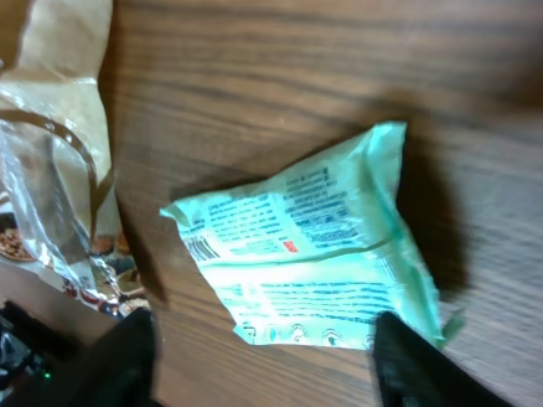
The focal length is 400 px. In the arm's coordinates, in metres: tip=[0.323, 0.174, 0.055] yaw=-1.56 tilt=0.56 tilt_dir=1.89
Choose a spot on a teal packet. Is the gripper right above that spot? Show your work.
Teal packet: pixel (298, 238)
Spot straight below the gripper: (335, 232)
Gap right in the image ≈ -0.013 m
Gap up in the image ≈ -0.010 m
Image right, in the arm's axes = (cos(yaw), sin(yaw)) = (cos(-1.56), sin(-1.56)) = (0.011, -1.000)
Image up, in the arm's axes = (-sin(yaw), cos(yaw)) = (1.000, 0.011)
Move = gap right · image right + gap up · image up = -0.013 · (0.011, -1.000) + (-0.010) · (1.000, 0.011) = (-0.010, 0.013) m
Goal = tip + move = (0.323, 0.174) + (-0.010, 0.013) = (0.313, 0.187) m
Distance to move = √((-0.010)² + 0.013²) = 0.016 m
Lined up (within 0.02 m)? 0.016 < 0.02, so yes
